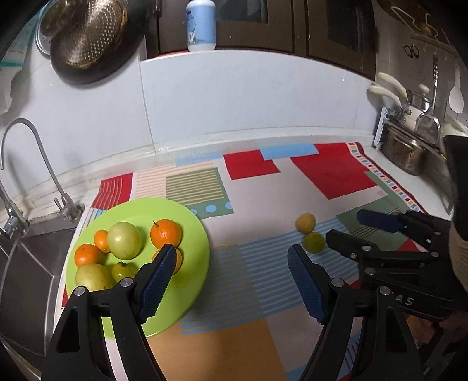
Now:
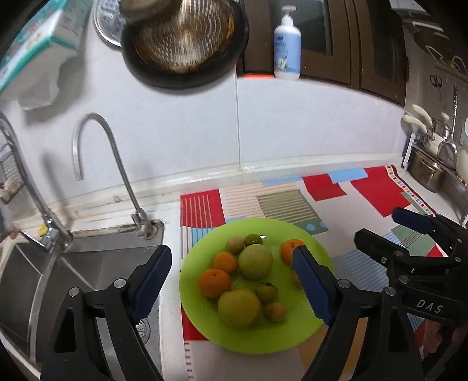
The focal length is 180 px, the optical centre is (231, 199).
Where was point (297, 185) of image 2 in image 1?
[215, 163]
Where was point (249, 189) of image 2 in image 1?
[162, 170]
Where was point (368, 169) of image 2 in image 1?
[320, 145]
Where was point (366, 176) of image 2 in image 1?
[316, 152]
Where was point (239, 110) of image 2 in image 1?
[144, 91]
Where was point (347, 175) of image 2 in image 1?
[288, 151]
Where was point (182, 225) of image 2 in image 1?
[92, 207]
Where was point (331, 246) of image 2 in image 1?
[228, 232]
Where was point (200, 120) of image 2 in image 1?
[110, 107]
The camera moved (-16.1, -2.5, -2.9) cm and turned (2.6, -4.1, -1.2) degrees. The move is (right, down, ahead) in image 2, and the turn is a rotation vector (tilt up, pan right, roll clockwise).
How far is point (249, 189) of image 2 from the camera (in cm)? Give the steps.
Match in image 1: (162, 170)
Lens distortion: too large to triangulate
Estimated depth ≈ 40.1 cm
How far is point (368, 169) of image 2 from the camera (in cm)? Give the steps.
Match in image 1: (320, 145)
Lens distortion: too large to triangulate
Estimated depth ≈ 44.4 cm
